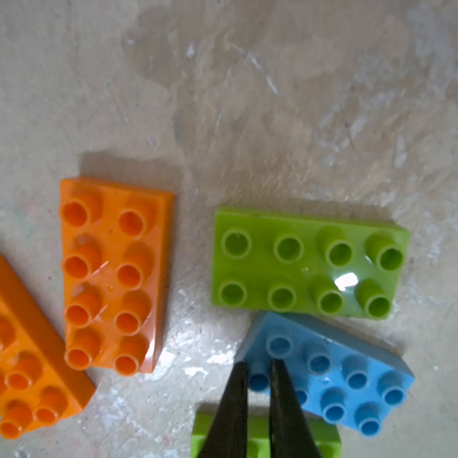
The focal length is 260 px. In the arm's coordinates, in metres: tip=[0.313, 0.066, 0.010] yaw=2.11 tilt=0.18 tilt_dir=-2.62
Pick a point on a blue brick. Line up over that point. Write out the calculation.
Blue brick: pixel (352, 380)
Spot straight below the gripper: (257, 374)
Offset right in the picture ≈ 0.034 m
Offset up in the picture ≈ 0.001 m
Picture right, in the arm's axes = (cos(yaw), sin(yaw)) = (cos(2.11), sin(2.11)) = (-0.513, 0.858)
Picture up, in the arm's axes = (-sin(yaw), cos(yaw)) = (-0.858, -0.513)
Move = offset right × picture right + offset up × picture up = 0.034 × (-0.513, 0.858) + 0.001 × (-0.858, -0.513) = (-0.018, 0.029) m
Target = tip + move = (0.313, 0.066) + (-0.018, 0.029) = (0.295, 0.095) m
Length of the move = √((-0.018)² + 0.029²) = 0.034 m
Already lined up (within 0.02 m)? 0.034 ≥ 0.02, so no
